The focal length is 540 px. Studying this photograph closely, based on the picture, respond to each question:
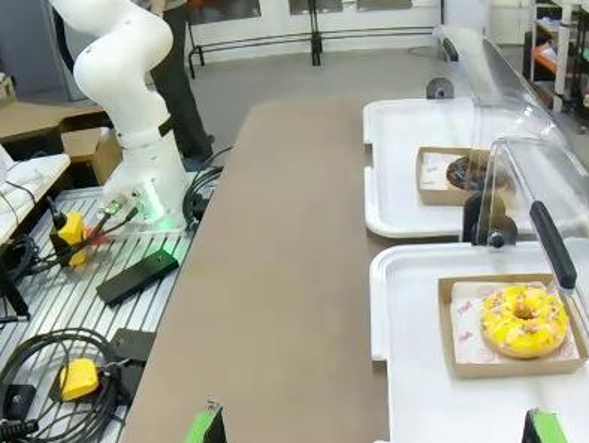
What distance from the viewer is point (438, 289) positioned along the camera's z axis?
576 mm

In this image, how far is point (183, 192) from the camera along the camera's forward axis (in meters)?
1.116

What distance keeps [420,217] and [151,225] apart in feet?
1.889

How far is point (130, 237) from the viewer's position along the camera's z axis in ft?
3.512

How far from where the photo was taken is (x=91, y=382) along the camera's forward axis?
0.722 m

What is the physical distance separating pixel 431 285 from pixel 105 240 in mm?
692

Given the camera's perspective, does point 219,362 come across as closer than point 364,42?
Yes

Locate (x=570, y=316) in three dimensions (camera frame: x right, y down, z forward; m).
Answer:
(0.286, 0.095, 0.506)

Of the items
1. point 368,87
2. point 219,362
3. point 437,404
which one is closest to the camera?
point 437,404

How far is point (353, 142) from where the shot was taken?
96.5cm

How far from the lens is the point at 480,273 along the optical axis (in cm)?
60.4

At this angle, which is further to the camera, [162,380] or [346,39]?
[346,39]

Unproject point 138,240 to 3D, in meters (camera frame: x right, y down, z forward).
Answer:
(-0.316, 0.033, 1.065)

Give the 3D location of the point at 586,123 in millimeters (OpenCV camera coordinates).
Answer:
(1698, -614, 2837)

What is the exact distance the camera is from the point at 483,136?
607 mm

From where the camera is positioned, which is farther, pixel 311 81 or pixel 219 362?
pixel 311 81

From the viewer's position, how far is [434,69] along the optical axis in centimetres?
376.7

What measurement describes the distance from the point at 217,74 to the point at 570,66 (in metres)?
2.647

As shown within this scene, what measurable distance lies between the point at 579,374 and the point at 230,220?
0.530 metres

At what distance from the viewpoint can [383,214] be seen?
0.746m

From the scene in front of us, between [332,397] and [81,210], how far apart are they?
2.844 feet

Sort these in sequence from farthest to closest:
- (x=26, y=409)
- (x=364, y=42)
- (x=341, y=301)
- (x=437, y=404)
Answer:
1. (x=364, y=42)
2. (x=26, y=409)
3. (x=341, y=301)
4. (x=437, y=404)

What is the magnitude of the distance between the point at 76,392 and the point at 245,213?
0.367 m
